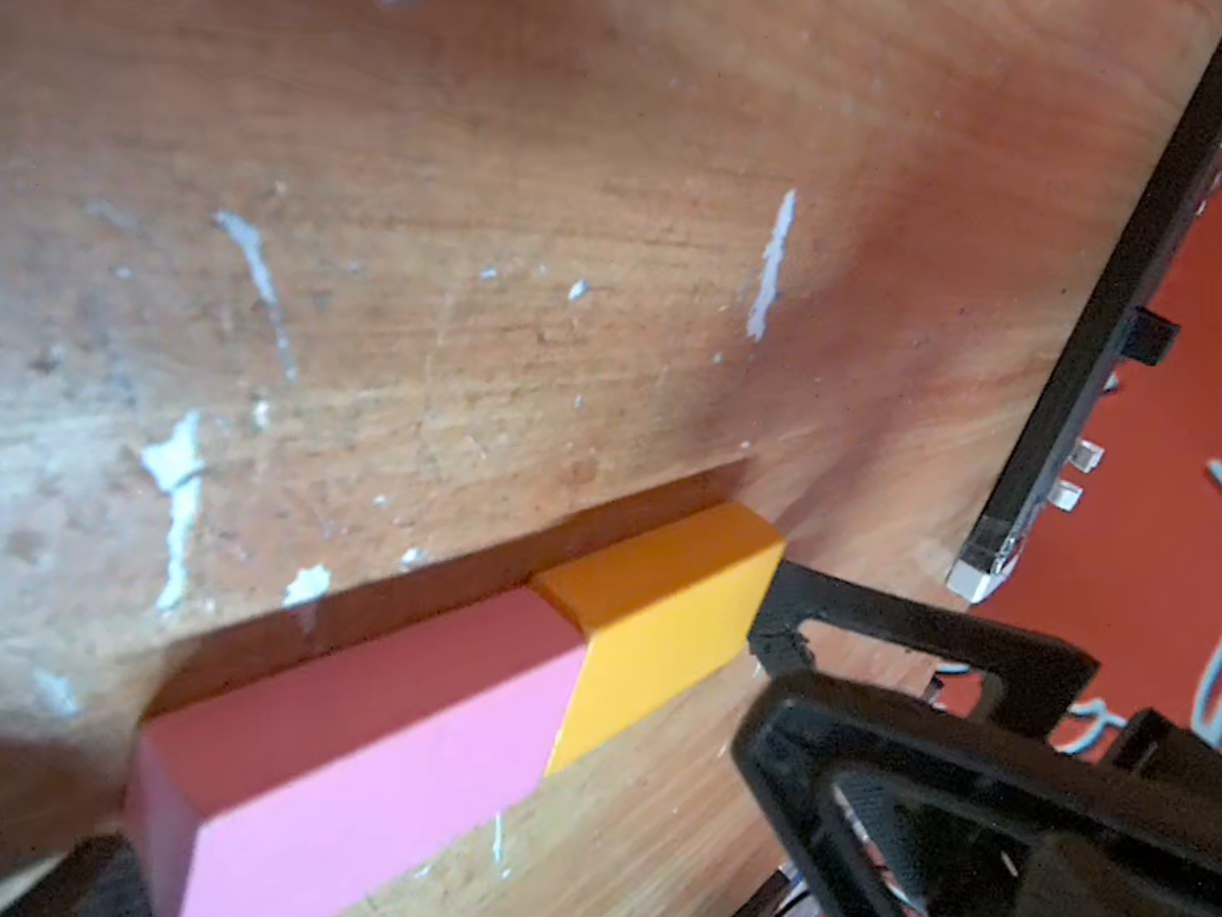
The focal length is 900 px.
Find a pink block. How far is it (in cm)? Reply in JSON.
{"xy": [328, 773], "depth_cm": 9.9}
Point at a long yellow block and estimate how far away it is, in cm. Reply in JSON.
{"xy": [665, 595], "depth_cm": 14.8}
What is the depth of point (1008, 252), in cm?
25.0
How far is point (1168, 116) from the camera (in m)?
0.316
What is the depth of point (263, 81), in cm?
7.5
